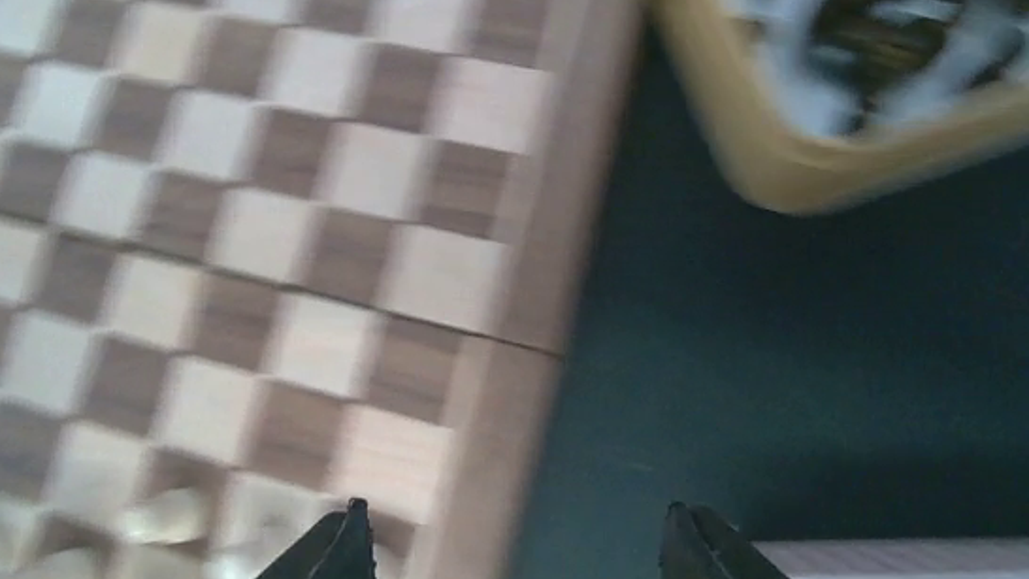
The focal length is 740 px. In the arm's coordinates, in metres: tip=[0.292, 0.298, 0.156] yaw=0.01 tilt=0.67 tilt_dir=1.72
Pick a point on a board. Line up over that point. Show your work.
Board: at (255, 149)
Where the gripper would land: (568, 491)
Offset right in the image ~ -0.101 m
Offset up in the image ~ 0.111 m
Image right, in the arm's axes = (cos(yaw), sin(yaw)) = (cos(0.01), sin(0.01)) = (1.000, 0.010)
Image up, in the arm's axes = (-sin(yaw), cos(yaw)) = (-0.010, 1.000)
Move = offset right * image right + offset up * image up = -0.101 * (1.000, 0.010) + 0.111 * (-0.010, 1.000) = (-0.102, 0.110) m
Goal = tip + move = (0.292, 0.298) + (-0.102, 0.110) = (0.190, 0.408) m
Length of the move = sqrt((-0.102)**2 + 0.110**2) = 0.150 m
Already lined up (within 0.02 m)? 0.150 >= 0.02, so no
